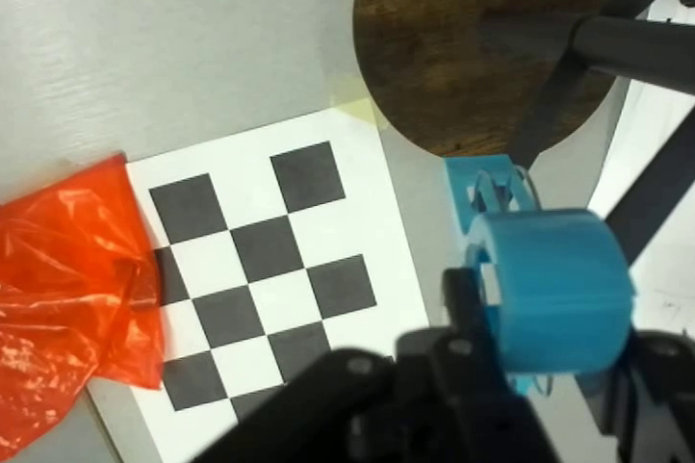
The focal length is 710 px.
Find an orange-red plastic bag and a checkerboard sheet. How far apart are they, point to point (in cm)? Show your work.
Orange-red plastic bag: at (29, 313), depth ≈ 44.9 cm
Checkerboard sheet: at (269, 264), depth ≈ 47.3 cm
Gap across the image ≈ 15.1 cm
Depth gap = 47.3 - 44.9 = 2.4 cm
Distance = sqrt(gap across the image^2 + depth gap^2) = sqrt(15.1^2 + 2.4^2) = 15.3 cm
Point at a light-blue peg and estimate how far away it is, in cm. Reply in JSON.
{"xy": [562, 294], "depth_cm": 13.3}
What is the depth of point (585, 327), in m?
0.13
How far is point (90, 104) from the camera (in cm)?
43.2
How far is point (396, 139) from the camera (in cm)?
45.2
